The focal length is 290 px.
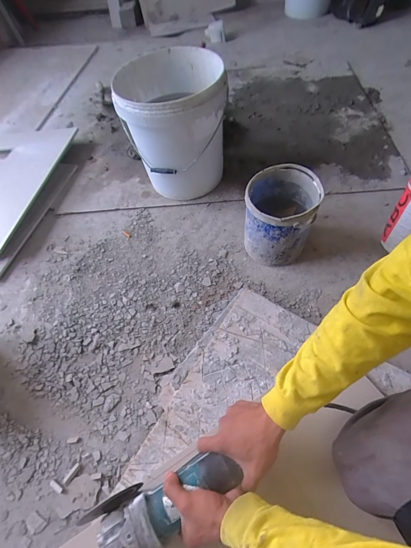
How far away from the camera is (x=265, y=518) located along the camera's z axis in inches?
13.58

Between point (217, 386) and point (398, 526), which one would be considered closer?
point (398, 526)

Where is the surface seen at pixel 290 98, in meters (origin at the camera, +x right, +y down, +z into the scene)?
(0.326, -0.678, 1.102)

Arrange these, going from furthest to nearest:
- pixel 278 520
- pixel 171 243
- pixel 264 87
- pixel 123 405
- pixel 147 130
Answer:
pixel 264 87 > pixel 171 243 > pixel 147 130 > pixel 123 405 > pixel 278 520

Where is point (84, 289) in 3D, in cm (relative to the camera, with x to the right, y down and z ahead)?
(-33.0, 4.1, 78.3)

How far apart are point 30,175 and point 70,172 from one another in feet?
0.497

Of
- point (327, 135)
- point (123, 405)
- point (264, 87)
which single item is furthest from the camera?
point (264, 87)

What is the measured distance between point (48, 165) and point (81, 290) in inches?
22.07

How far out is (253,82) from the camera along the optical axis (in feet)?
3.890

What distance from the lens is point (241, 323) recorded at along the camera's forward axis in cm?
63.8

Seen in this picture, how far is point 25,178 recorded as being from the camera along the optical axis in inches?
40.95

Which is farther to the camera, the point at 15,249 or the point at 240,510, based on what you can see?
the point at 15,249

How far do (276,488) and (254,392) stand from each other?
0.498 feet

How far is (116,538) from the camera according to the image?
0.385 metres

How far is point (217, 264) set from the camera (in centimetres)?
78.4

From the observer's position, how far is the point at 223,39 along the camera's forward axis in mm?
1343

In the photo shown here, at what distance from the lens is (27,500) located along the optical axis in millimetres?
549

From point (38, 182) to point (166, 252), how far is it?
1.983 ft

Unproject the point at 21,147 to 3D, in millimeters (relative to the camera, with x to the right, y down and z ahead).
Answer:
(-694, -477, 1077)

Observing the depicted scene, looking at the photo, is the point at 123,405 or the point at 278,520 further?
the point at 123,405

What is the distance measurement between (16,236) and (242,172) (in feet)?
2.458

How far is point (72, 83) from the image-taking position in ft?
4.370

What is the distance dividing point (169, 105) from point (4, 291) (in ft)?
2.176
